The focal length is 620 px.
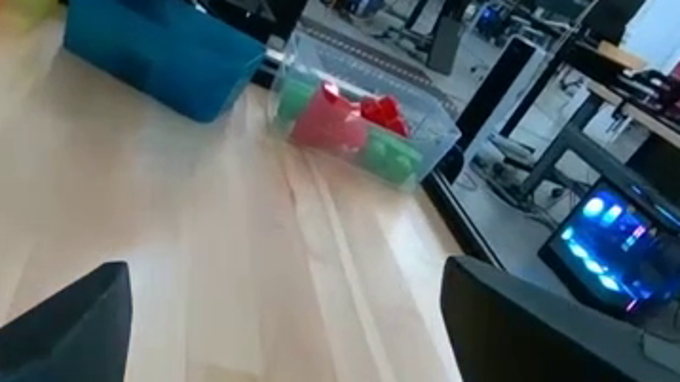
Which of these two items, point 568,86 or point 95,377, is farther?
point 568,86

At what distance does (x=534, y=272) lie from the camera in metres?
3.281

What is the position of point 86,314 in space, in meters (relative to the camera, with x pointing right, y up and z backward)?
(-0.034, -0.016, -0.078)

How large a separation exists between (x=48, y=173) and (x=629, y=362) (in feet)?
1.249

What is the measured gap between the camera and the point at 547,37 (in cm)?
432.0

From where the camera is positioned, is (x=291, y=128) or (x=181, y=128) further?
(x=291, y=128)

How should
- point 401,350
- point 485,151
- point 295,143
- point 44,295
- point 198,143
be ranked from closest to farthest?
1. point 44,295
2. point 401,350
3. point 198,143
4. point 295,143
5. point 485,151

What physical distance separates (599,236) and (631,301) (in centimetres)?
33.4

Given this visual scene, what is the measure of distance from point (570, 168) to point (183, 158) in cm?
396.0

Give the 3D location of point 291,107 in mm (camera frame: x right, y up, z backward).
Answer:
(-54, 89, -661)

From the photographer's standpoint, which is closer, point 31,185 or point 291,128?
point 31,185

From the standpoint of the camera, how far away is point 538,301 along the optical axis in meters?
0.092

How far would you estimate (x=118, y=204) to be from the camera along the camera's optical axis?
1.296ft

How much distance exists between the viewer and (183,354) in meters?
0.316

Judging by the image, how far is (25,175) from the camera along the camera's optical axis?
36.6 centimetres

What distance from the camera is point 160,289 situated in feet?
1.137

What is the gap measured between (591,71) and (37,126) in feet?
13.834

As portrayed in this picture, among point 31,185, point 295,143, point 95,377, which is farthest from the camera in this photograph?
point 295,143

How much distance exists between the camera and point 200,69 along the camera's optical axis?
55.3cm

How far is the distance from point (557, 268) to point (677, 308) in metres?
0.600

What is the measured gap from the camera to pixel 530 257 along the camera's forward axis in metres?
3.440

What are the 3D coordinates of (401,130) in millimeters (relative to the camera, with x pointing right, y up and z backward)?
(66, 70, -732)

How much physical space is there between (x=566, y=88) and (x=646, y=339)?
4702 mm
